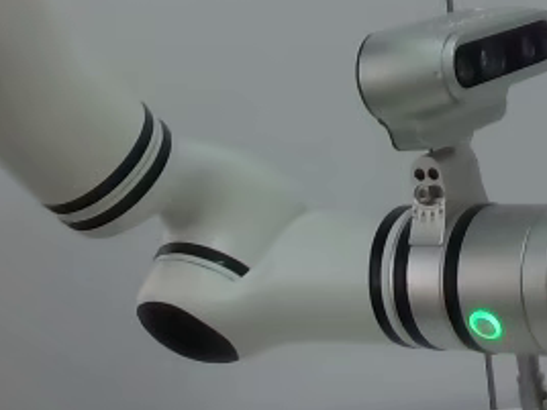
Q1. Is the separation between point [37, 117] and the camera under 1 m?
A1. yes

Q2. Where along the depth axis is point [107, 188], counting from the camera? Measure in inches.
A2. Roughly 20.6 in.

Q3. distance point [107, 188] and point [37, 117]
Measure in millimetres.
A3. I'd say 46 mm.

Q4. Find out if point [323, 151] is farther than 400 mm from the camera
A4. yes

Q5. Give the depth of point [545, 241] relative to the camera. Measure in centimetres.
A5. Point [545, 241] sits about 47.5 cm away.

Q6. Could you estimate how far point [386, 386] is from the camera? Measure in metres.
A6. The camera is 0.816 m from point [386, 386].

